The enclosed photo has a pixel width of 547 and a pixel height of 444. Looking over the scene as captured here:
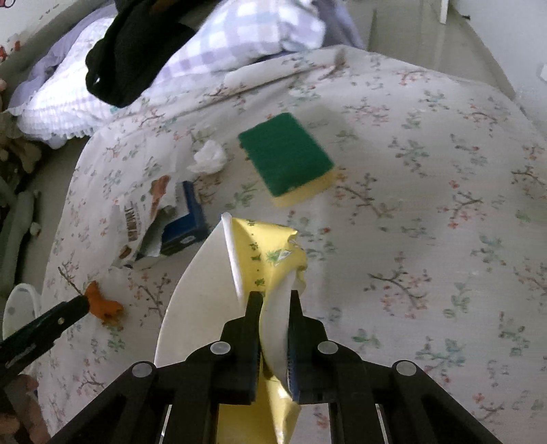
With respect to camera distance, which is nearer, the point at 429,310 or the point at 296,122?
the point at 429,310

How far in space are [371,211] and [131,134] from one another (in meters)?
0.346

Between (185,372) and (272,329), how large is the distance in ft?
0.130

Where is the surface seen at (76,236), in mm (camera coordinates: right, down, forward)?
(-309, 16, 271)

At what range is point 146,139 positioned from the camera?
0.301 metres

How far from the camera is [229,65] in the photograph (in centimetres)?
22.1

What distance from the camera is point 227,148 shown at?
252mm

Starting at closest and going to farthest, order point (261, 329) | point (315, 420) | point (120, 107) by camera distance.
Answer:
point (261, 329)
point (315, 420)
point (120, 107)

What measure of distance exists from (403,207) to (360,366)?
0.527 feet

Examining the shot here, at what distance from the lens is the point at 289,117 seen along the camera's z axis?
208mm

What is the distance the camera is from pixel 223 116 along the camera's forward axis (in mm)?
263

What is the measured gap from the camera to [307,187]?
0.602 ft

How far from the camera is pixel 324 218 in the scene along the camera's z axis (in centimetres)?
19.6

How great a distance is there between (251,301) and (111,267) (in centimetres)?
22.1

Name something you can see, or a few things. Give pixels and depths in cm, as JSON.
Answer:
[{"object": "crumpled tissue", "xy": [208, 156], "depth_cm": 23.6}]

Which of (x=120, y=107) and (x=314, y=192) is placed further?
(x=120, y=107)

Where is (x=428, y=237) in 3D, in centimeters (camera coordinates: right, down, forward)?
(13.4, 1.0, 16.6)

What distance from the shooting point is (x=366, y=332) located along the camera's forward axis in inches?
5.91
